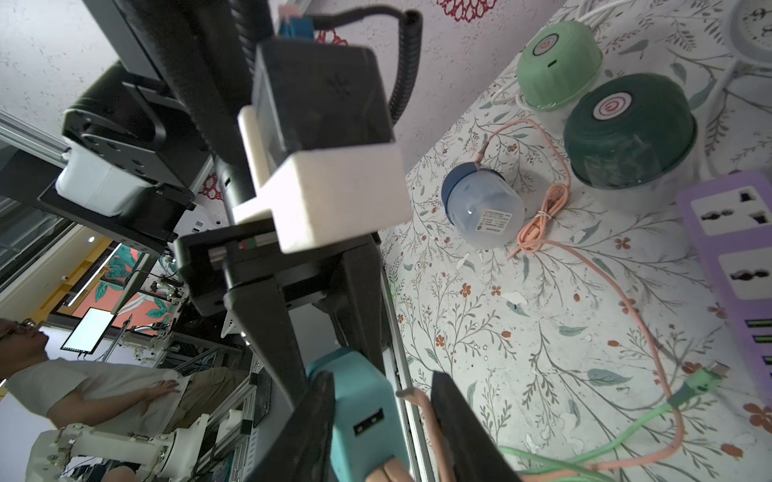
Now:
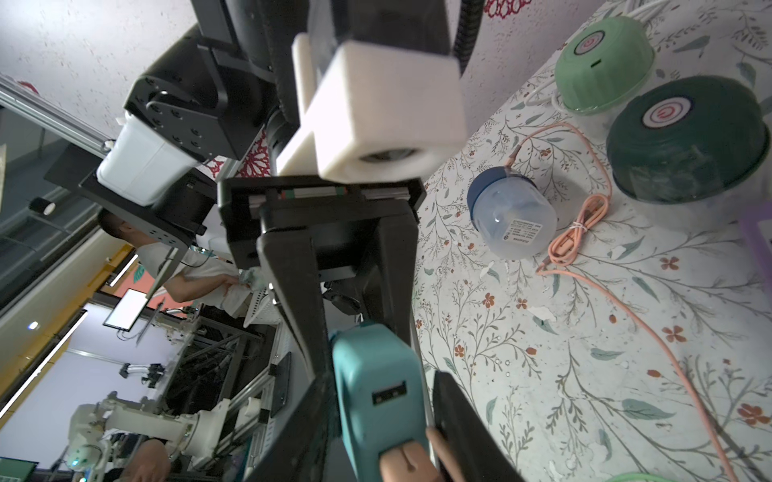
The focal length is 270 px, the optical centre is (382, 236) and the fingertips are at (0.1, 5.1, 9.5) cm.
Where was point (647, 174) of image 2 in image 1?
[599, 162]
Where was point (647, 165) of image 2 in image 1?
[599, 154]
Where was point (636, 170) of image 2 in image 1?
[589, 159]
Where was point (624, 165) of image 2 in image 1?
[579, 155]
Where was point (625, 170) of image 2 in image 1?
[581, 160]
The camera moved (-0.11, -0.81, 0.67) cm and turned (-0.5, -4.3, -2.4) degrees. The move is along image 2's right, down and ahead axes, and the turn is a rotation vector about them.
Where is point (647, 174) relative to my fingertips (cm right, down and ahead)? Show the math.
Same point in image 1: (599, 162)
Lens distortion: small
Without the rotation = (599, 162) rotated by (0.5, 4.3, 2.4) degrees = (638, 165)
Disparity in x = 638 - 647 = -9 px, too small to triangulate
Estimated depth ~ 21.7 cm
Right of the camera ~ 21.4 cm
Down from the camera ~ -4.6 cm
From the fingertips = (right, down, depth) - fingertips = (21.4, -4.6, 21.7) - (0.1, 5.1, 9.5) = (21.3, -9.7, 12.2) cm
Between the fingers? no
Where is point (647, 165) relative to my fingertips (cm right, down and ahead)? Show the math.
Same point in image 1: (599, 154)
Lens distortion: small
Without the rotation = (599, 154) rotated by (0.5, 4.3, 2.4) degrees = (639, 156)
Disparity in y = 156 - 165 = -9 px, too small to triangulate
Estimated depth ~ 21.2 cm
Right of the camera ~ 20.9 cm
Down from the camera ~ -5.2 cm
From the fingertips = (right, down, depth) - fingertips = (20.9, -5.2, 21.2) - (0.1, 5.1, 9.5) = (20.8, -10.3, 11.7) cm
Between the fingers? no
